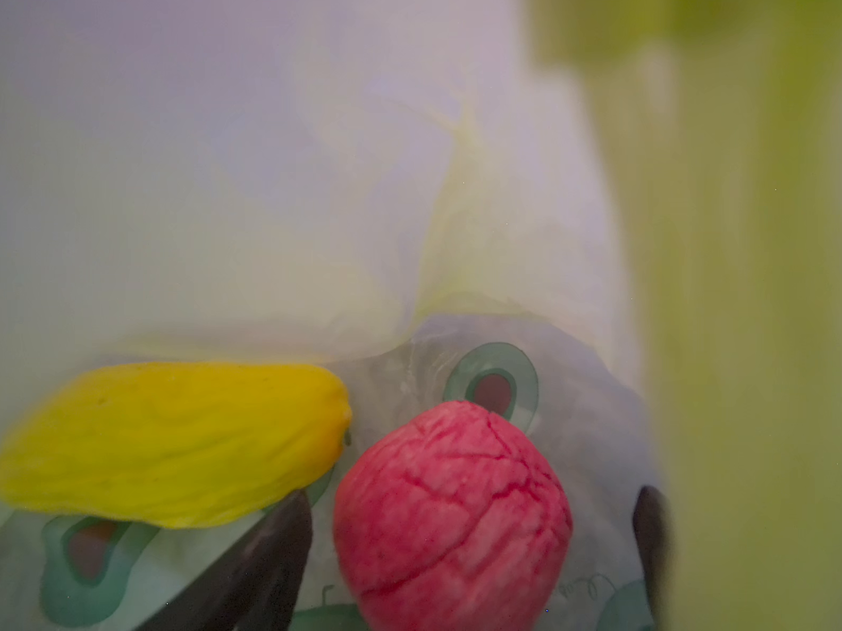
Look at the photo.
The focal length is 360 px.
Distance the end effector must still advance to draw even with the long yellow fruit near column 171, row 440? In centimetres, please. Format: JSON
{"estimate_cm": 2.4}

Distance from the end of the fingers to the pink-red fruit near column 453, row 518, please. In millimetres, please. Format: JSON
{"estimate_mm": 4}

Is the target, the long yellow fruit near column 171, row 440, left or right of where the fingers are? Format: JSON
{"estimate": "left"}

